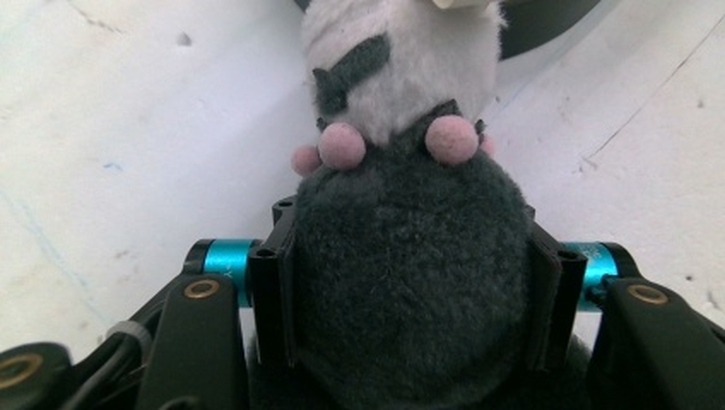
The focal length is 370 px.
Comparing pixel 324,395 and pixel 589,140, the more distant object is pixel 589,140.
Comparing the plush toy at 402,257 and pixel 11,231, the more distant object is pixel 11,231.
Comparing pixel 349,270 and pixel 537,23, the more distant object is pixel 537,23.
